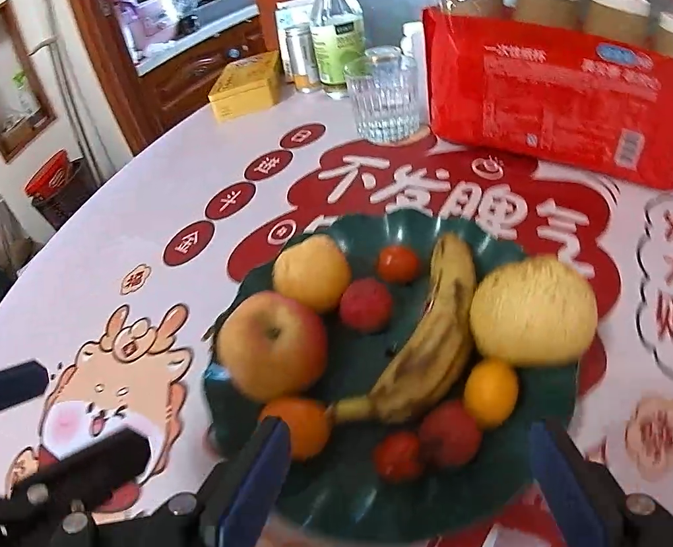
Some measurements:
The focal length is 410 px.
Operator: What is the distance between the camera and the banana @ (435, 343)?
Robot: 21.6 cm.
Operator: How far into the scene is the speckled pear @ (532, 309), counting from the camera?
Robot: Approximately 18.7 cm.
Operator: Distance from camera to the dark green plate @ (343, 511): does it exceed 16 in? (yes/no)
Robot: no
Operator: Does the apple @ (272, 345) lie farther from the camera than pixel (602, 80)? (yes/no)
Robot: no
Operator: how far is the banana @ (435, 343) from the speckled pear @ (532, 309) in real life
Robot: Looks like 5.7 cm.
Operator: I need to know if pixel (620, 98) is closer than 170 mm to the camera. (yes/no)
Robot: no
